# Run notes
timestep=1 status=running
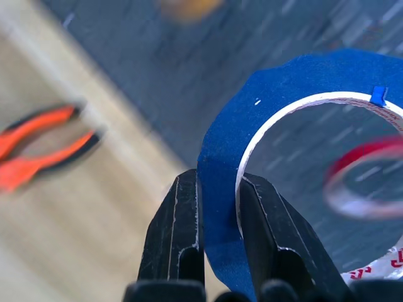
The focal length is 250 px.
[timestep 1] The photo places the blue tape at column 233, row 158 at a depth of 93mm.
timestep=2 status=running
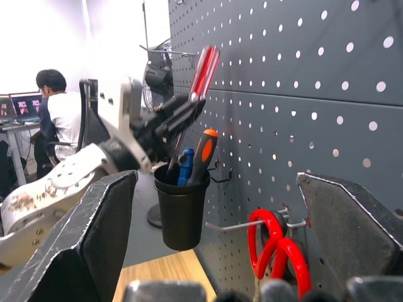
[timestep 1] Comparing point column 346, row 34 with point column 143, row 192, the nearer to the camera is point column 346, row 34.
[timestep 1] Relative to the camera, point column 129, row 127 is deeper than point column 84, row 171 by 47mm.
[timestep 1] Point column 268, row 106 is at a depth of 95mm.
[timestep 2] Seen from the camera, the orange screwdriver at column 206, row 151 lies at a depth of 347mm.
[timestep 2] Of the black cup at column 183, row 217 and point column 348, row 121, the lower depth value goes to point column 348, row 121.
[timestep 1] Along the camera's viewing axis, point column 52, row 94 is 263mm out.
